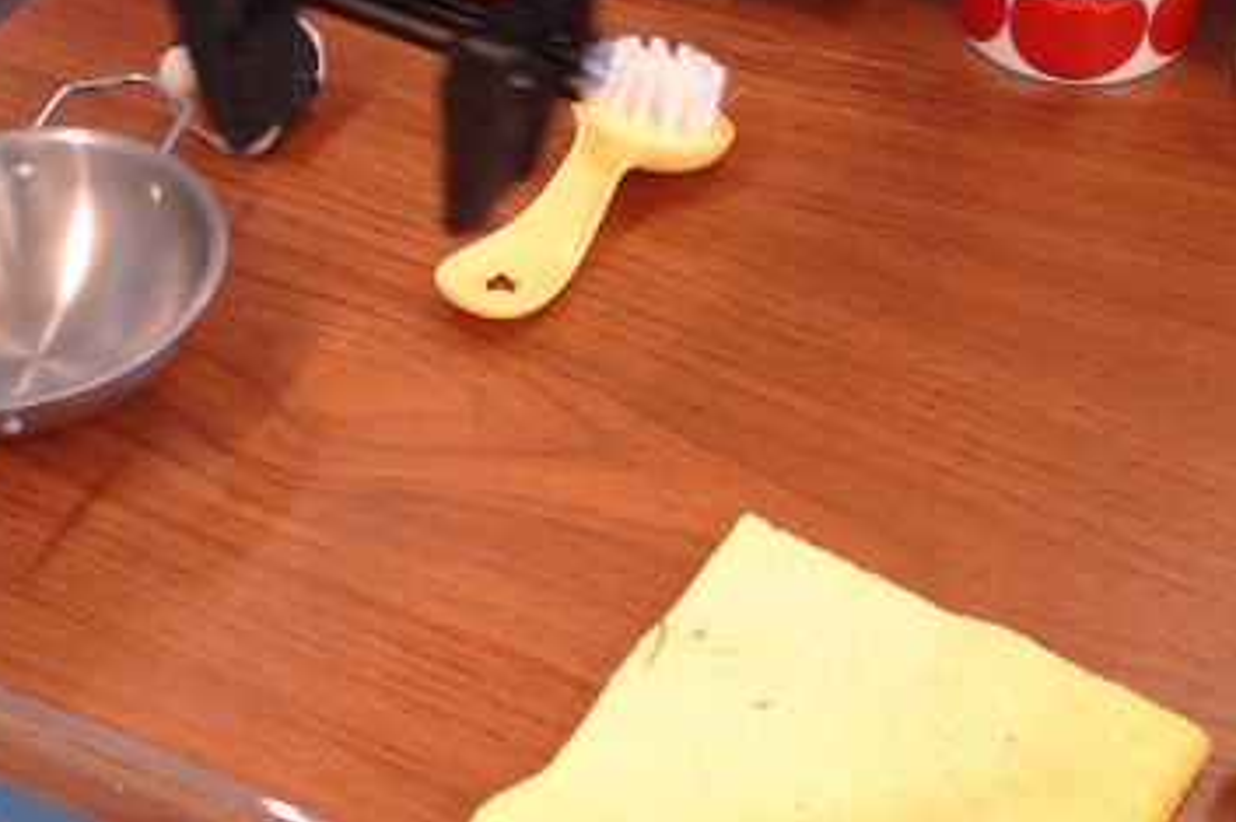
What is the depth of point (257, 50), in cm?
43.0
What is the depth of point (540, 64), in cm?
39.7
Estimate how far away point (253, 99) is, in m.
0.44
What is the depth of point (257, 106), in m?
0.44
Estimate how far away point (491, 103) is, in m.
0.40
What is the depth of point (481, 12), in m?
0.40
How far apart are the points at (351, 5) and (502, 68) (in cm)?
4.0
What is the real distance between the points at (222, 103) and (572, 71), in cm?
8.2
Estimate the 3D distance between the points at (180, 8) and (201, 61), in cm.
1.2
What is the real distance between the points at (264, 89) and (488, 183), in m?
0.06
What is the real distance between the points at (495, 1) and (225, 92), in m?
0.07
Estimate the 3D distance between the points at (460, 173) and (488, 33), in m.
0.03
